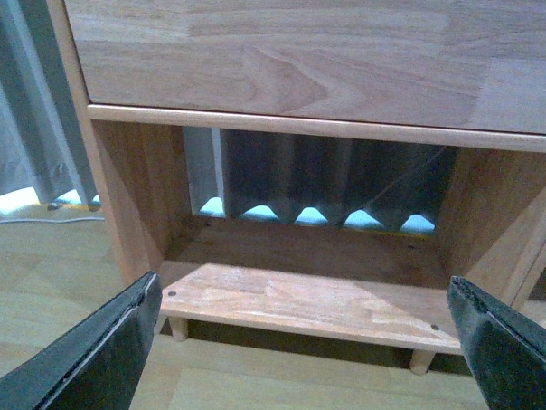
which is nearer, the pale wood floor at (254, 392) or the grey curtain at (23, 126) -> the pale wood floor
depth from camera for pixel (80, 114) -> 41 centimetres
How far would I have to move to get from the pale wood floor at (254, 392) to the grey curtain at (23, 126) in a straight line? -> 87 centimetres
